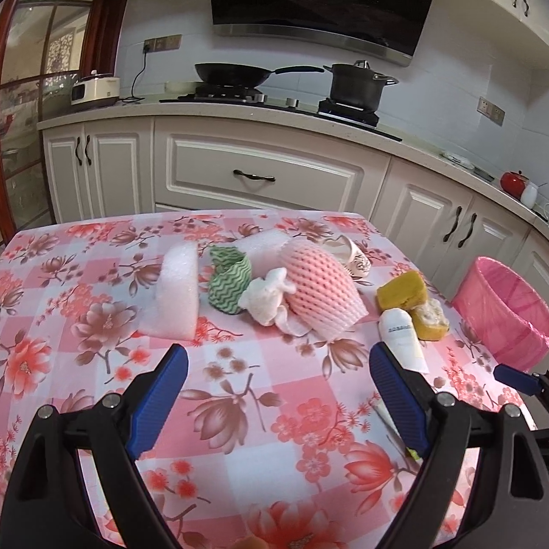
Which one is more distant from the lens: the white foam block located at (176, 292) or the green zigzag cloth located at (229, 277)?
green zigzag cloth
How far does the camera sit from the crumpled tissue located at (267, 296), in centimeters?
25.5
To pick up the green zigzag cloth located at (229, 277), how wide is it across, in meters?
0.044
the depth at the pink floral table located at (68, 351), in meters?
0.204
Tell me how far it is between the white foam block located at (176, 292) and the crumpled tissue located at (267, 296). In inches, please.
3.4
